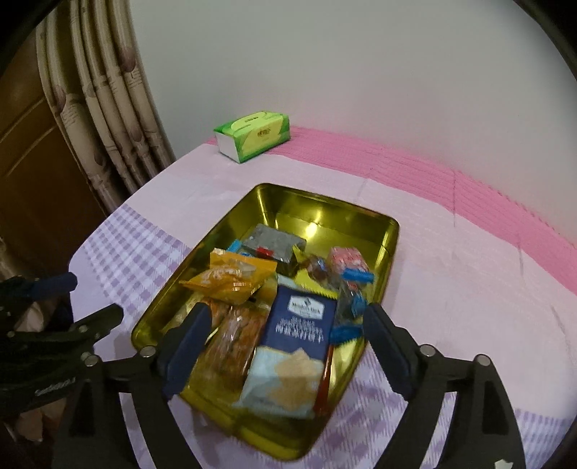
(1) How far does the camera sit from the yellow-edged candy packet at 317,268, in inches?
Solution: Approximately 7.4 in
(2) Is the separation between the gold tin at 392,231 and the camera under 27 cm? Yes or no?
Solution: Yes
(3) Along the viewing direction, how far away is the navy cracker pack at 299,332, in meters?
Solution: Approximately 0.167 m
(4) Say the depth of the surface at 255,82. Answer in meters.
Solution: Approximately 0.450 m
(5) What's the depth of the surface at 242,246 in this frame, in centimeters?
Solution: Approximately 23.7 cm
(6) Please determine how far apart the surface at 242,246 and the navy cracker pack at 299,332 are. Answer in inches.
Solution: Approximately 4.5 in
